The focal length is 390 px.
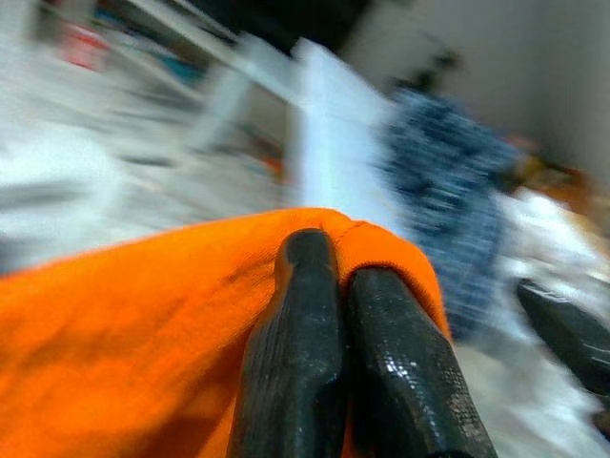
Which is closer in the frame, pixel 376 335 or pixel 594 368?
pixel 376 335

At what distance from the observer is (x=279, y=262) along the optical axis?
0.080m

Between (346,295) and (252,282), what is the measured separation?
3.3 cm

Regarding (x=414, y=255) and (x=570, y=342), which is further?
(x=570, y=342)

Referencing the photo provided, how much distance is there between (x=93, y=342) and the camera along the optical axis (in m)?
0.095

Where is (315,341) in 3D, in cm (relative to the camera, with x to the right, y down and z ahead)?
(0.1, 1.7, 5.7)

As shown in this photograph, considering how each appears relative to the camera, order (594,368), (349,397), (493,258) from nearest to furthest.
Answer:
(349,397) < (594,368) < (493,258)

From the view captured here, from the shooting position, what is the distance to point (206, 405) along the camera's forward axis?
0.092 m

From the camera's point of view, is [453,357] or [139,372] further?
[139,372]

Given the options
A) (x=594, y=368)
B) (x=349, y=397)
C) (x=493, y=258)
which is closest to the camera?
(x=349, y=397)

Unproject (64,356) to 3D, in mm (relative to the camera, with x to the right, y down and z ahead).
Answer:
(-60, 31, 95)

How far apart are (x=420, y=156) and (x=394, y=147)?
69mm

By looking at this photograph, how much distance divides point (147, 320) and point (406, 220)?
1.424 feet

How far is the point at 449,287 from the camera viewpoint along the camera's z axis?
424mm

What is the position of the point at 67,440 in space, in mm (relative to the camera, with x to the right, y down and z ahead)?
(-56, 49, 90)

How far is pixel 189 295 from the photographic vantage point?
0.097 m

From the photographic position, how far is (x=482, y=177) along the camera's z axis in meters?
0.519

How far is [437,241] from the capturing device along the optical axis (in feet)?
1.567

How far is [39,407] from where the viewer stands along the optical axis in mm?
92

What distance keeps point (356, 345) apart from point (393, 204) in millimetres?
462

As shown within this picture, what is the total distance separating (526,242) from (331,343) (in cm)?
54.8

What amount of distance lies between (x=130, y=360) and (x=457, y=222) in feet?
1.480

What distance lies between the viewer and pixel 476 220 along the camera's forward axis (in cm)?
47.7
